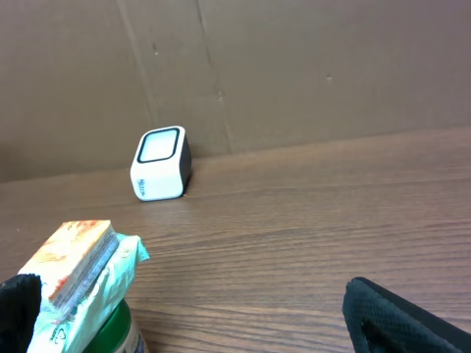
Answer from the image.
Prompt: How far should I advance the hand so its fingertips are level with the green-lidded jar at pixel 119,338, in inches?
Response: Approx. 3.5 in.

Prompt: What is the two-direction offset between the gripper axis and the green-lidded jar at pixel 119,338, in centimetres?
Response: Left 5.5 cm; down 13.5 cm.

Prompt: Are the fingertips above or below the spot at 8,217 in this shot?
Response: Below.

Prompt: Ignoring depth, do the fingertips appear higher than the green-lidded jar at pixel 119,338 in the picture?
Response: Yes.

